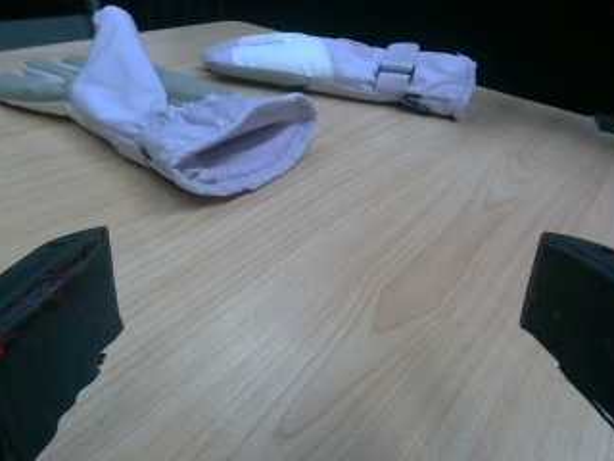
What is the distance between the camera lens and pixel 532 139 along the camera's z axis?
0.348 meters

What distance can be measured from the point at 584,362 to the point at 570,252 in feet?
0.064

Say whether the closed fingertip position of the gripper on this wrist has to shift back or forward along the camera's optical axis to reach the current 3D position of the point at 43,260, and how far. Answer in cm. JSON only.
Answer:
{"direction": "back", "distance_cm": 4.2}

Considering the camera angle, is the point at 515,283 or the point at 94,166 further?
the point at 94,166

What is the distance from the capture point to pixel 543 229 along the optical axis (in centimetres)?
24.1

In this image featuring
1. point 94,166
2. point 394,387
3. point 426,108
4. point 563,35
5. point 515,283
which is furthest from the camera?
point 563,35

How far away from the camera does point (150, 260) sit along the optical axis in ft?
0.607

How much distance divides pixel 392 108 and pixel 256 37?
0.147 meters

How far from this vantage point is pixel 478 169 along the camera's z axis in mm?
294

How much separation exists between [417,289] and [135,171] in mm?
175

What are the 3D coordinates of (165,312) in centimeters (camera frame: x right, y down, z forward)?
(-5.6, 3.2, 16.2)

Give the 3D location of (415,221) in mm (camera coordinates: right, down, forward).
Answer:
(60, -5, 235)

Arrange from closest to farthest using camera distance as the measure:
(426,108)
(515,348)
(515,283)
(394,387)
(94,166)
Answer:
(394,387) < (515,348) < (515,283) < (94,166) < (426,108)

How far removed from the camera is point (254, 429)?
0.423 feet

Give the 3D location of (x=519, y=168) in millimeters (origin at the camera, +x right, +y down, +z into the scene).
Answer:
(149, -44, 303)

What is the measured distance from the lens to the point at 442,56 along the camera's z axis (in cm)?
39.4

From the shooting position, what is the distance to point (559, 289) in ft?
0.269

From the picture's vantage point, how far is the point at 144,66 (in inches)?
10.78

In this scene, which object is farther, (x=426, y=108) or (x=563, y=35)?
(x=563, y=35)

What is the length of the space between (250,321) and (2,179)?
0.571ft

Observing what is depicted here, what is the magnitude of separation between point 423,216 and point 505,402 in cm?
11.5

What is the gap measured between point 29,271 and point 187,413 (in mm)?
82

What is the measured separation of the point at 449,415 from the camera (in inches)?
5.58

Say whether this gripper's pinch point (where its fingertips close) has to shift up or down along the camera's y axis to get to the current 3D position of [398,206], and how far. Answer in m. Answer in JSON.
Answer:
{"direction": "up", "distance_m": 0.021}

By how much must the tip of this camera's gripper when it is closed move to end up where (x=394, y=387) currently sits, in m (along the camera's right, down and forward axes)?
(0.028, 0.047, 0.034)

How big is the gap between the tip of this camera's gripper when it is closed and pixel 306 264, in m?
0.083

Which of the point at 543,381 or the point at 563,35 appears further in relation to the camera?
the point at 563,35
